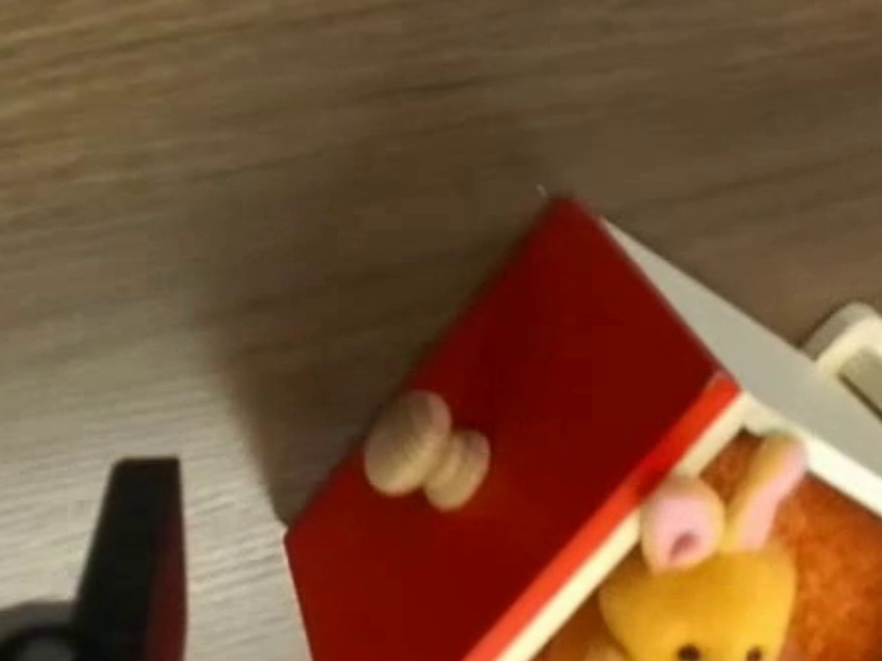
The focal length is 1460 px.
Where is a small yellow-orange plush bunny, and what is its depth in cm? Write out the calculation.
Position in the image: (678, 636)
Edges: (590, 602), (788, 619)
Apparent size = √((788 - 590)² + (619 - 602)²) = 199 px
True size ≈ 3.8 cm
Distance from the camera = focal length × true size / apparent size = 1460 × 3.8 / 199 = 27.9 cm
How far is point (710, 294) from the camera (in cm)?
36.6
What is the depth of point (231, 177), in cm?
33.0
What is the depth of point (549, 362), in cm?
31.7
